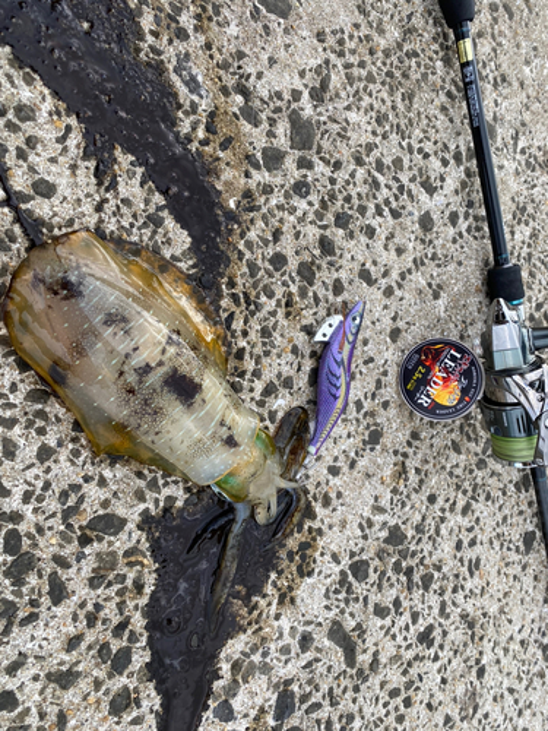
I'd like the distance from the camera to the fishing lure located at <335, 372>.
~20.6 in

Range to the spool label?
~21.6 in

How far away does the spot at pixel <127, 388> sit from the point where this was shot?
~17.3 in

Find the distance between the spot at pixel <135, 75> and the camera.
~19.0 in

Report the point-to-point distance between the spot at pixel <294, 540> and the spool label located at <440, 379>.
~5.7 in

